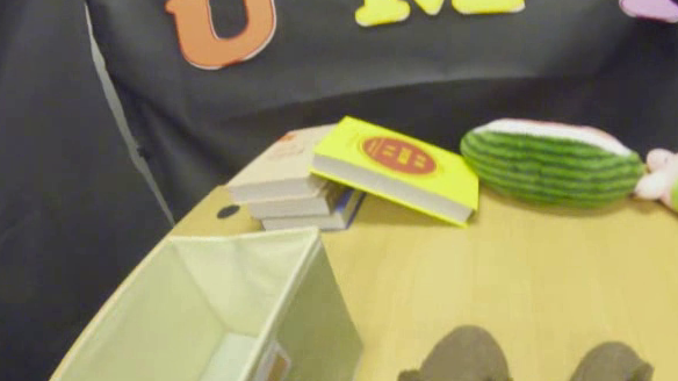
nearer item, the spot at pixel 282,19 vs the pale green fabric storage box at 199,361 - The pale green fabric storage box at 199,361.
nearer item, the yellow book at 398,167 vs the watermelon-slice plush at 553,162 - The watermelon-slice plush.
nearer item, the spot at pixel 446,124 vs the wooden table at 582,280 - The wooden table at 582,280.
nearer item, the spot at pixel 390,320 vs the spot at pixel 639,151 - The spot at pixel 390,320.
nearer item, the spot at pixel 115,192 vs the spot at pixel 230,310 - The spot at pixel 230,310.
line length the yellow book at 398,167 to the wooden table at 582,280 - 13.3in.
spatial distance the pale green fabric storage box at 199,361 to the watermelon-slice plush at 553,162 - 22.9in.
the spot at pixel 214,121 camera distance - 39.4in.
